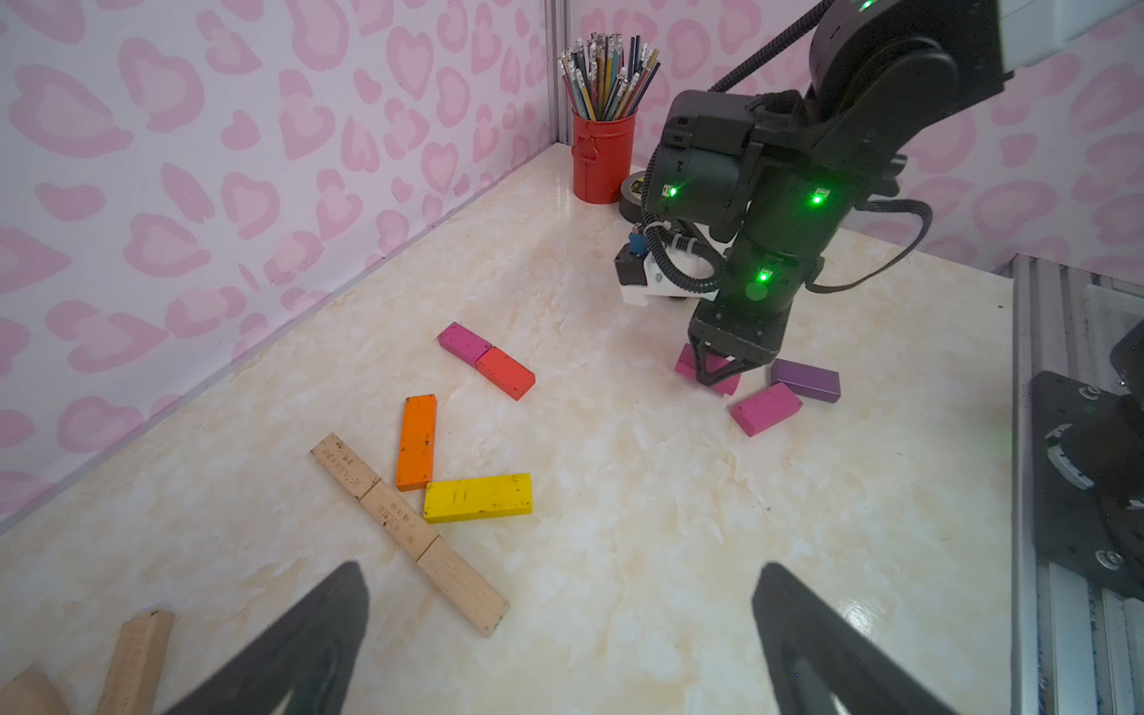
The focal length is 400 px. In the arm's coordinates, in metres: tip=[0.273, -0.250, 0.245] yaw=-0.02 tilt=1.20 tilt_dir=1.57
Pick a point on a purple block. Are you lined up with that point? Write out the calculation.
Purple block: pixel (808, 381)
Spot straight below the gripper: (574, 682)
Gap right in the image ≈ 0.238 m
Gap up in the image ≈ 0.220 m
Image right, in the arm's axes = (cos(yaw), sin(yaw)) = (cos(-0.02), sin(-0.02)) = (1.000, -0.020)
Image up, in the arm's axes = (-sin(yaw), cos(yaw)) = (0.020, 1.000)
Move = gap right × image right + gap up × image up = 0.238 × (1.000, -0.020) + 0.220 × (0.020, 1.000) = (0.242, 0.215) m
Target = tip + move = (0.273, -0.250) + (0.242, 0.215) = (0.515, -0.035) m
Length of the move = √(0.242² + 0.215²) = 0.324 m
Lined up (within 0.02 m)? 0.324 ≥ 0.02, so no
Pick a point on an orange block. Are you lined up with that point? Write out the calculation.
Orange block: pixel (419, 428)
Spot straight below the gripper: (574, 682)
Gap right in the image ≈ -0.145 m
Gap up in the image ≈ 0.182 m
Image right, in the arm's axes = (cos(yaw), sin(yaw)) = (cos(-0.02), sin(-0.02)) = (1.000, -0.020)
Image up, in the arm's axes = (-sin(yaw), cos(yaw)) = (0.020, 1.000)
Move = gap right × image right + gap up × image up = -0.145 × (1.000, -0.020) + 0.182 × (0.020, 1.000) = (-0.141, 0.185) m
Target = tip + move = (0.273, -0.250) + (-0.141, 0.185) = (0.132, -0.065) m
Length of the move = √((-0.141)² + 0.185²) = 0.233 m
Lined up (within 0.02 m)? 0.233 ≥ 0.02, so no
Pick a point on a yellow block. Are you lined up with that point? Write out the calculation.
Yellow block: pixel (462, 500)
Spot straight below the gripper: (574, 682)
Gap right in the image ≈ -0.092 m
Gap up in the image ≈ 0.115 m
Image right, in the arm's axes = (cos(yaw), sin(yaw)) = (cos(-0.02), sin(-0.02)) = (1.000, -0.020)
Image up, in the arm's axes = (-sin(yaw), cos(yaw)) = (0.020, 1.000)
Move = gap right × image right + gap up × image up = -0.092 × (1.000, -0.020) + 0.115 × (0.020, 1.000) = (-0.090, 0.117) m
Target = tip + move = (0.273, -0.250) + (-0.090, 0.117) = (0.183, -0.133) m
Length of the move = √((-0.090)² + 0.117²) = 0.148 m
Lined up (within 0.02 m)? 0.148 ≥ 0.02, so no
